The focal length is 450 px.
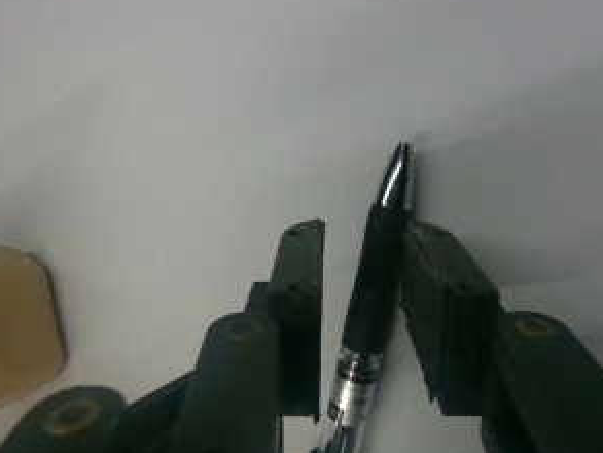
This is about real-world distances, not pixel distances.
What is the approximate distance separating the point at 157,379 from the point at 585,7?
17.3cm

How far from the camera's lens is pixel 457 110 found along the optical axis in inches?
4.28

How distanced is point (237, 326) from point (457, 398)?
0.04 meters

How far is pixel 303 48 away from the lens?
130 mm

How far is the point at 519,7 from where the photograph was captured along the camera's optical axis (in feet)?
0.33

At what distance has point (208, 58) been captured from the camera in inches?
5.83

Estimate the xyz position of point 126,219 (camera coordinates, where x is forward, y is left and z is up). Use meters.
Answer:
(0.173, 0.066, 0.003)

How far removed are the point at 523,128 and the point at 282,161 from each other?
6.7 centimetres

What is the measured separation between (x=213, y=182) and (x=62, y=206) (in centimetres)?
8.3

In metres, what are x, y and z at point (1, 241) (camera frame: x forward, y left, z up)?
(0.219, 0.142, -0.007)

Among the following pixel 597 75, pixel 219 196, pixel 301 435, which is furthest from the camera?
pixel 219 196

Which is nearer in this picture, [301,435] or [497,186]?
[497,186]

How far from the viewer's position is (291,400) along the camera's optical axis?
71 mm

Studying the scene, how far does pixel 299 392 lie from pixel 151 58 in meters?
0.14

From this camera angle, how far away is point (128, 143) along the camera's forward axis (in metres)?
0.17

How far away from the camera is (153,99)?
16.2 cm

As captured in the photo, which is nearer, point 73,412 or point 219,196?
point 73,412

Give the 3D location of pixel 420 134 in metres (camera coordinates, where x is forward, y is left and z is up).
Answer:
(0.114, -0.031, 0.024)

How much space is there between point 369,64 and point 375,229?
0.165 ft

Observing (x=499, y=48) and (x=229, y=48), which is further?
(x=229, y=48)

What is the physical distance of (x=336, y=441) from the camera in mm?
107

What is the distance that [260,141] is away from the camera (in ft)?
0.46

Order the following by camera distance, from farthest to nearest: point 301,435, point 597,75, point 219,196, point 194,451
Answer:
point 219,196, point 301,435, point 597,75, point 194,451
